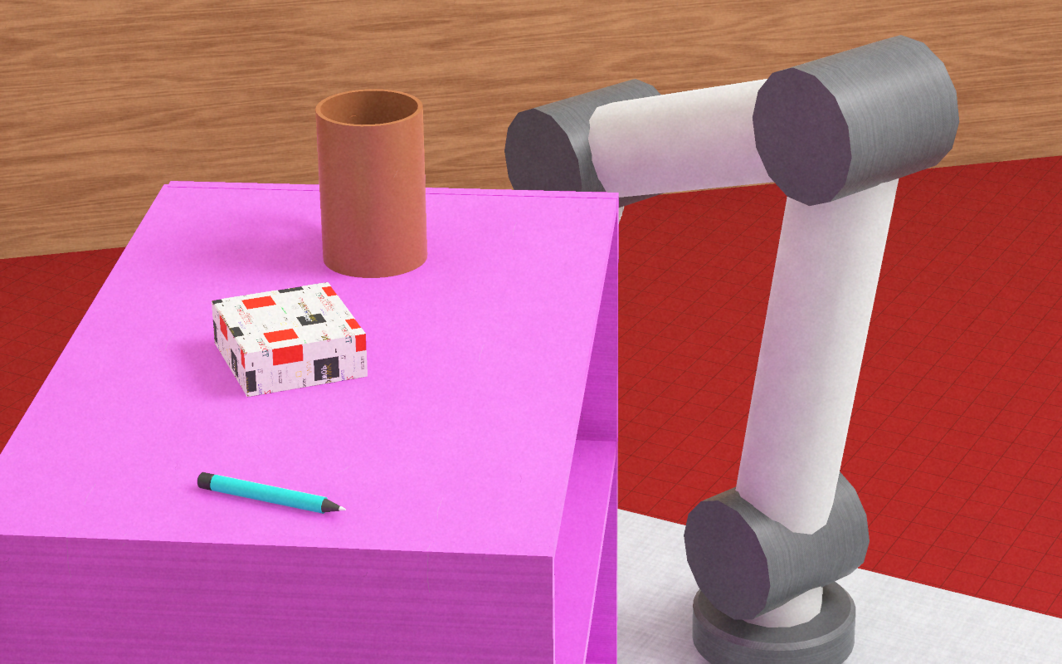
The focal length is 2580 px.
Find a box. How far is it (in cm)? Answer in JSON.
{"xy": [289, 339], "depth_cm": 152.3}
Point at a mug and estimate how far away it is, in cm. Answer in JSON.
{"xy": [372, 183], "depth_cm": 164.6}
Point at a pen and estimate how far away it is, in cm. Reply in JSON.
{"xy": [267, 493], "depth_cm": 139.9}
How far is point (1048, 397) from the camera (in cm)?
417.5
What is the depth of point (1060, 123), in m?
5.106
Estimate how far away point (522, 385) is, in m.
1.530
